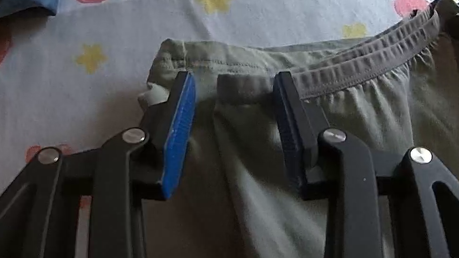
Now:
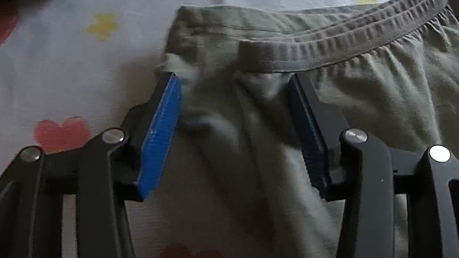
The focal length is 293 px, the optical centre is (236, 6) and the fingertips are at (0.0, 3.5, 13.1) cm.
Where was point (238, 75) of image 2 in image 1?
[218, 107]
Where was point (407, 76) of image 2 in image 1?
[392, 113]
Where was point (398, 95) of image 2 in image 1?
[378, 134]
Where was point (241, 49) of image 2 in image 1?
[223, 81]
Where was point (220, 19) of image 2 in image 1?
[205, 53]
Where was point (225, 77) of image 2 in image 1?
[206, 109]
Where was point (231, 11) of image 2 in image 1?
[216, 46]
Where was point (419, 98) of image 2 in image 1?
[400, 137]
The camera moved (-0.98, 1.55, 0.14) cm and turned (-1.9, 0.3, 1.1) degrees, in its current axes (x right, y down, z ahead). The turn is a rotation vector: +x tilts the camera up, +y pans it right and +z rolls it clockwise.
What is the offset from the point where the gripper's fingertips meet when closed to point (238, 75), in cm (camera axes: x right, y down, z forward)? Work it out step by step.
Same point in image 1: (218, 107)
Lens distortion: too large to triangulate
Depth by eye ≈ 12.8 cm
Right of the camera = (x - centre x) * depth / focal length = (238 - 236) * 12.8 / 293 = 0.1 cm
Down from the camera = (y - centre y) * depth / focal length = (75 - 6) * 12.8 / 293 = 3.0 cm
From the fingertips = (right, down, depth) - fingertips = (0.1, 3.0, 12.8) - (0.0, 3.5, 13.1) = (0.1, -0.5, -0.3) cm
Between the fingers? yes
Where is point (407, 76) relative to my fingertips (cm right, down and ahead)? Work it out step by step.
Same point in image 1: (392, 113)
Lens distortion: too large to triangulate
Depth by eye ≈ 12.8 cm
Right of the camera ≈ 8.8 cm
Down from the camera ≈ 3.6 cm
From the fingertips = (right, down, depth) - fingertips = (8.8, 3.6, 12.8) - (0.0, 3.5, 13.1) = (8.8, 0.1, -0.3) cm
Between the fingers? no
